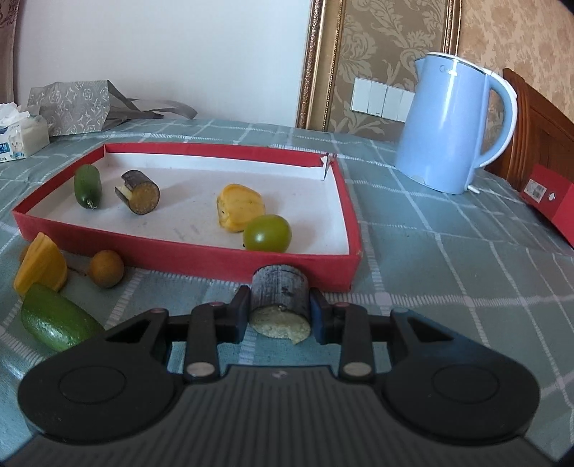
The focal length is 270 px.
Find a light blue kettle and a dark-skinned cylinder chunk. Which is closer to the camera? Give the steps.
Light blue kettle: pixel (452, 125), depth: about 34.2 cm
Dark-skinned cylinder chunk: pixel (281, 291), depth: about 12.5 cm
Comparison: 12.5 < 34.2
Closer: dark-skinned cylinder chunk
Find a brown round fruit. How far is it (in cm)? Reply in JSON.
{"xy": [106, 268], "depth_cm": 15.1}
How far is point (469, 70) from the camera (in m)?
0.286
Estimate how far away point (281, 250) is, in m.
0.188
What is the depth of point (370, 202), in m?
0.310
